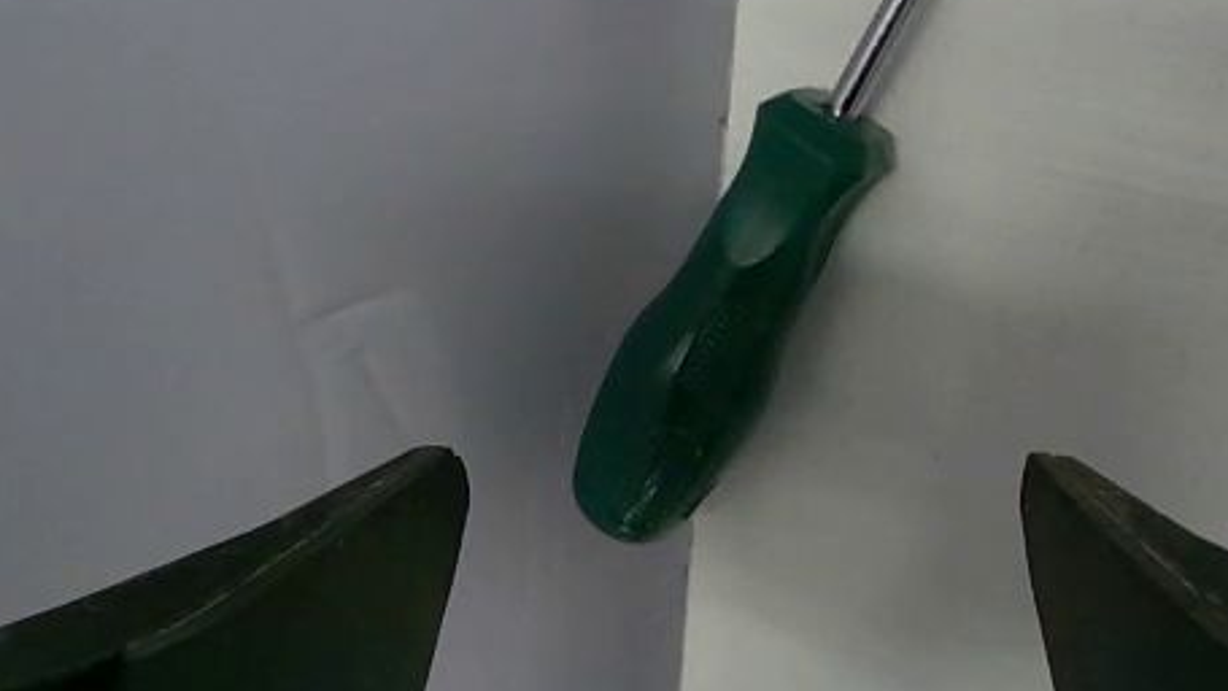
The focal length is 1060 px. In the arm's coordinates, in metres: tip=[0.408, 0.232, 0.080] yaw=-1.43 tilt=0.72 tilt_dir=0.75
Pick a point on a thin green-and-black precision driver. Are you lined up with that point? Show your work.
Thin green-and-black precision driver: at (684, 390)
Going straight down, the gripper lands at: (899, 356)
Error right in the picture ≈ -0.033 m
Error up in the picture ≈ -0.004 m
Picture right, in the arm's axes = (cos(yaw), sin(yaw)) = (cos(-1.43), sin(-1.43)) = (0.140, -0.990)
Picture up, in the arm's axes = (-sin(yaw), cos(yaw)) = (0.990, 0.140)
Move = error right × picture right + error up × picture up = -0.033 × (0.140, -0.990) + (-0.004) × (0.990, 0.140) = (-0.009, 0.032) m
Goal = tip + move = (0.408, 0.232) + (-0.009, 0.032) = (0.399, 0.264) m
Length of the move = √((-0.009)² + 0.032²) = 0.033 m
Lined up (within 0.02 m)? 0.033 ≥ 0.02, so no
